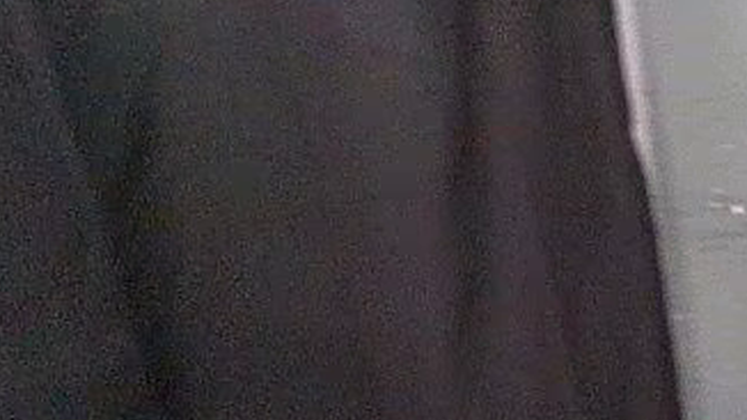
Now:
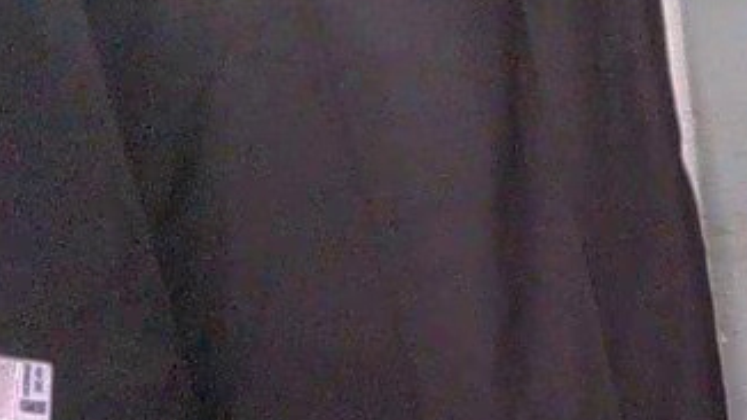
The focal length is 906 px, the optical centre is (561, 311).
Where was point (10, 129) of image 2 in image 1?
out of view
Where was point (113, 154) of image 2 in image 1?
[61, 139]
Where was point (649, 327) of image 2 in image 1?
[604, 306]
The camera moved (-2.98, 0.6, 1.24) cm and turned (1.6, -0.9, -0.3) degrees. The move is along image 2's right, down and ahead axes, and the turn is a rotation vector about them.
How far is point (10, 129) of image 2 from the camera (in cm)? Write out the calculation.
Match in image 1: out of view, so can't triangulate
Depth by eye ≈ 64.2 cm
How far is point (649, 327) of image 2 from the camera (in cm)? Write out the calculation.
Match in image 1: (604, 306)
Lens distortion: small
Corrected for the turn = (604, 306) rotated by (-1.6, 0.9, 0.3) degrees = (618, 332)
Disparity in x = 618 - 649 = -31 px
Pixels from centre = 618 - 561 = 57 px
Depth = (focal length * move right - pixels from centre * move ahead) / disparity = (906 * (-2.98) - 57 * 1.24) / (-31) = (-2699.88 - 70.68) / (-31) = -2770.56 / (-31) = 89.4 cm
